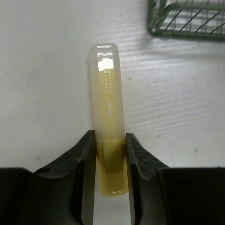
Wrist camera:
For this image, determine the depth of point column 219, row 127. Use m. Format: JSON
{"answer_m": 0.154}
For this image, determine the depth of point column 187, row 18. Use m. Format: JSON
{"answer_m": 0.150}
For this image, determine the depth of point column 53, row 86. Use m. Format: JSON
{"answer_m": 0.154}
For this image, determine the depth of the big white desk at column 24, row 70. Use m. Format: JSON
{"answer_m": 0.154}
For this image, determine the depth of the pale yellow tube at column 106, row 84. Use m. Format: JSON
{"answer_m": 0.140}
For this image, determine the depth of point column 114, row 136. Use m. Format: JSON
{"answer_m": 0.139}
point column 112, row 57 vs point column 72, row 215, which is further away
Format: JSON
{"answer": "point column 112, row 57"}
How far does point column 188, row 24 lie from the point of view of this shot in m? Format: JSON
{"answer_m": 0.150}
